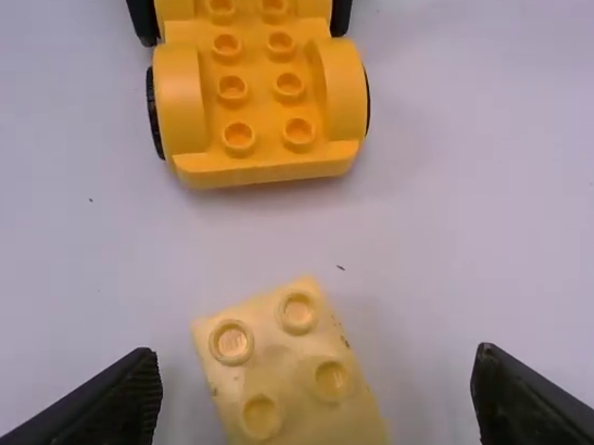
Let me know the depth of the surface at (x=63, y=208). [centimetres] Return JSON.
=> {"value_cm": 12.8}
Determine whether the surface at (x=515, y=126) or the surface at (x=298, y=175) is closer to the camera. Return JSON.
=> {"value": "surface at (x=298, y=175)"}
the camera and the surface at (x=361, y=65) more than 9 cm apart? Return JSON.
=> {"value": true}
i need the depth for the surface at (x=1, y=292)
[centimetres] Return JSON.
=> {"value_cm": 11.8}
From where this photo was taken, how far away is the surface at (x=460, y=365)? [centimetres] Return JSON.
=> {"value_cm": 11.7}
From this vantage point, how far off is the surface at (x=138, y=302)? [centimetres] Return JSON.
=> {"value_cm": 11.9}
